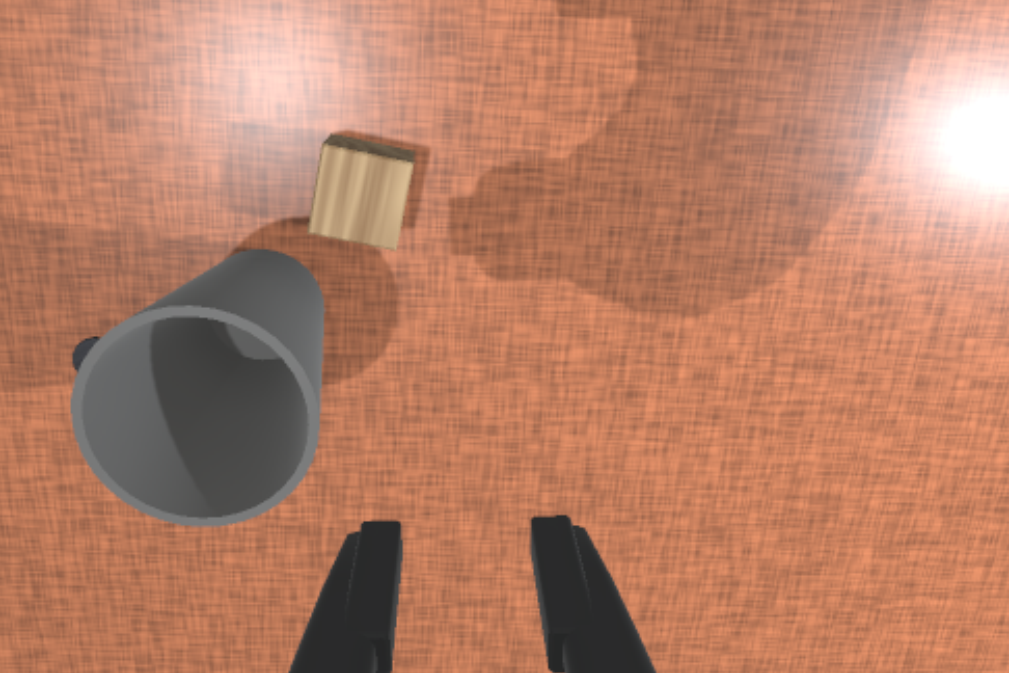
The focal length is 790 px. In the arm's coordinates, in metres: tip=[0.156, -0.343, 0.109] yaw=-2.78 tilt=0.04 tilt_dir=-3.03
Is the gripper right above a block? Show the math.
Block: pixel (360, 192)
Spot straight below the gripper: (440, 241)
Offset right in the image ≈ -0.027 m
Offset up in the image ≈ 0.026 m
Image right, in the arm's axes = (cos(yaw), sin(yaw)) = (cos(-2.78), sin(-2.78)) = (-0.935, -0.354)
Image up, in the arm's axes = (-sin(yaw), cos(yaw)) = (0.354, -0.935)
Move = offset right × image right + offset up × image up = -0.027 × (-0.935, -0.354) + 0.026 × (0.354, -0.935) = (0.034, -0.015) m
New position = tip + move = (0.156, -0.343) + (0.034, -0.015) = (0.190, -0.358) m
Length of the move = √(0.034² + (-0.015)²) = 0.037 m
Lined up (within 0.02 m)? 0.037 ≥ 0.02, so no
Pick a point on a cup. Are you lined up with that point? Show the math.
Cup: pixel (208, 393)
Spot straight below the gripper: (440, 241)
Offset right in the image ≈ -0.085 m
Offset up in the image ≈ -0.043 m
Image right, in the arm's axes = (cos(yaw), sin(yaw)) = (cos(-2.78), sin(-2.78)) = (-0.935, -0.354)
Image up, in the arm's axes = (-sin(yaw), cos(yaw)) = (0.354, -0.935)
Move = offset right × image right + offset up × image up = -0.085 × (-0.935, -0.354) + (-0.043) × (0.354, -0.935) = (0.064, 0.070) m
New position = tip + move = (0.156, -0.343) + (0.064, 0.070) = (0.220, -0.273) m
Length of the move = √(0.064² + 0.070²) = 0.095 m
Lined up (within 0.02 m)? 0.095 ≥ 0.02, so no
